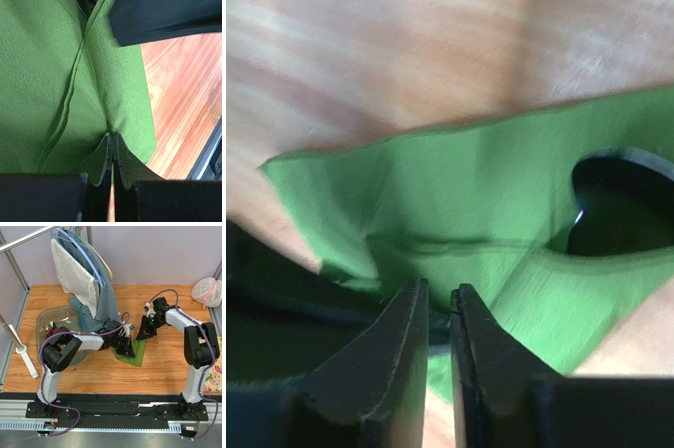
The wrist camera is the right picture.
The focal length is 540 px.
how far the napkin located at [464, 200] from the spot at pixel [561, 181]
A. 2.7 cm
B. 6.1 cm
C. 1.8 cm
D. 4.0 cm
Answer: D
Find the distance between the napkin located at [464, 200] and the camera.
A. 39.4 cm
B. 9.2 cm
C. 81.4 cm
D. 19.0 cm
Answer: D
Distance of the spot at pixel [455, 221] from the lens?
A. 30.6 cm
B. 19.8 cm
Answer: B
Need depth of the spot at pixel [278, 113] from the camera.
A. 23.7 cm
B. 16.3 cm
Answer: A
